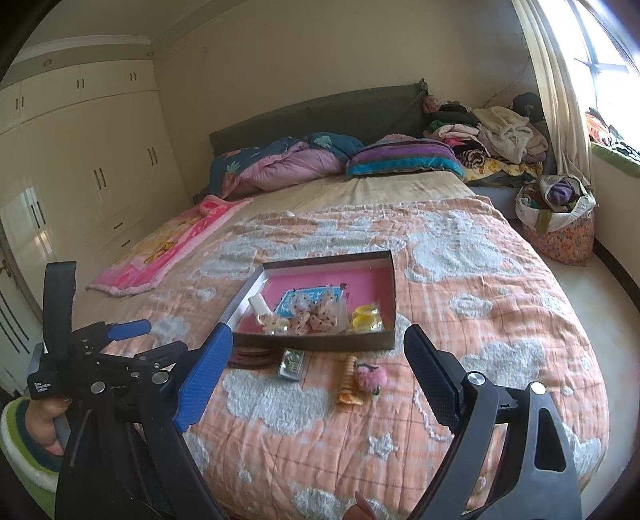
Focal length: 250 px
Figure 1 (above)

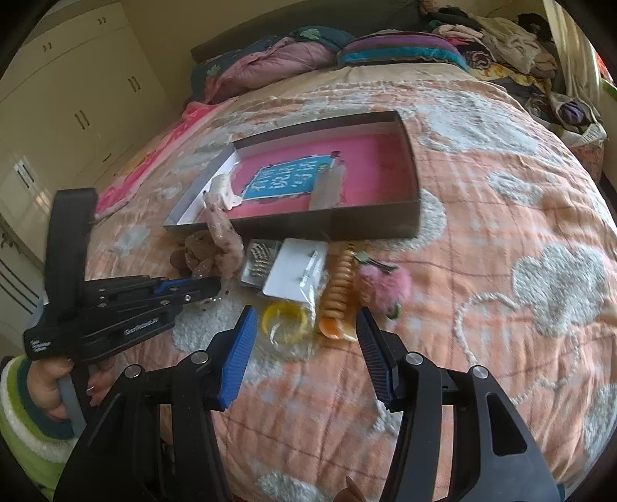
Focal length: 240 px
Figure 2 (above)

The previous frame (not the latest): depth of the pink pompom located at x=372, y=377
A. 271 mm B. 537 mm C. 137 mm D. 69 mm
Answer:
A
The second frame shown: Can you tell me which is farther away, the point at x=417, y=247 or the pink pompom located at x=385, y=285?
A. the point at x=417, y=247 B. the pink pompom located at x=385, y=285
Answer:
A
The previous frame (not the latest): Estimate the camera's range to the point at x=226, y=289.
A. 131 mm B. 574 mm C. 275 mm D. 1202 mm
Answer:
B
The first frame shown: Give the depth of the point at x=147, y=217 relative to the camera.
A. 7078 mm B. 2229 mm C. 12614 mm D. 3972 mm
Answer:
B
